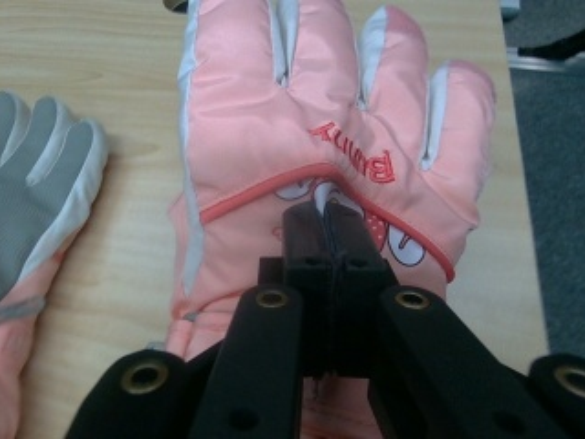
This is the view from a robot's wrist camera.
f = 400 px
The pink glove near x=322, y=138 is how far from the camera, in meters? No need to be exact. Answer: approx. 0.12 meters
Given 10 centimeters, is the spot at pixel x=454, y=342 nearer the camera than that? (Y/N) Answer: Y
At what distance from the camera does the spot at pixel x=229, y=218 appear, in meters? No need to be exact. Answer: approx. 0.12 meters
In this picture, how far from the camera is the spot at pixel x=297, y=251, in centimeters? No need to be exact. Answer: approx. 9 centimeters
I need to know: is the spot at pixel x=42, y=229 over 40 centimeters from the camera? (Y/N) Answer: N
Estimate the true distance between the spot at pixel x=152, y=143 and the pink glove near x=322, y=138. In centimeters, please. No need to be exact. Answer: approx. 18 centimeters
